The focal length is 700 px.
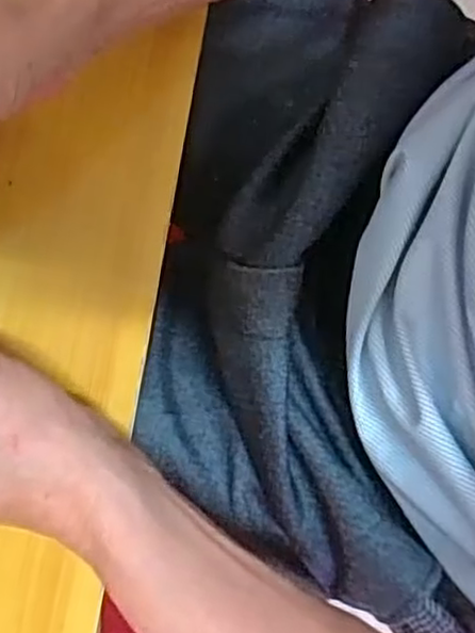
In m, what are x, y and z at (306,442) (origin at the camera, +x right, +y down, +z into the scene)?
(0.032, 0.059, 0.380)

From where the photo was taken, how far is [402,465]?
1.171ft

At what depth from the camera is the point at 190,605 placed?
28.1 centimetres

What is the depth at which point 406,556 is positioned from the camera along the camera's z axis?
0.371 meters

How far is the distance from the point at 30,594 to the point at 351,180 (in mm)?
246

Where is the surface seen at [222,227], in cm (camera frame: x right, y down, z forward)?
(-0.9, -5.2, 39.9)

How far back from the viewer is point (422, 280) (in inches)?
13.04

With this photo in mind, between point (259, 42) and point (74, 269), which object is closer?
point (74, 269)

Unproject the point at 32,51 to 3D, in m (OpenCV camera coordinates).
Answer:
(-0.083, -0.107, 0.263)

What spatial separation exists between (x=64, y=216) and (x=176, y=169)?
0.064 metres

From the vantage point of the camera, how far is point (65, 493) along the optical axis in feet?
0.890

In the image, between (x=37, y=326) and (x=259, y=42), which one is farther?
(x=259, y=42)

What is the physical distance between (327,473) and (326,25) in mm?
262

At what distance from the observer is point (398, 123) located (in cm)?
36.7

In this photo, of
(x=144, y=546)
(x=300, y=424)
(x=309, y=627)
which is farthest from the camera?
(x=300, y=424)

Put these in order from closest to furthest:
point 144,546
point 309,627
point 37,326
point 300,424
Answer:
1. point 144,546
2. point 309,627
3. point 37,326
4. point 300,424

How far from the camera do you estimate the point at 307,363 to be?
0.394 meters

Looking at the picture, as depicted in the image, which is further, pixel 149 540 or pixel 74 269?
pixel 74 269

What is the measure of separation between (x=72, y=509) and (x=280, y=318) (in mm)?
134

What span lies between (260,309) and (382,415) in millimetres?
73

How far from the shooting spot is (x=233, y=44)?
16.38 inches

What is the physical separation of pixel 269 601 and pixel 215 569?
25 millimetres

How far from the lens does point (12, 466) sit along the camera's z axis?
264 millimetres
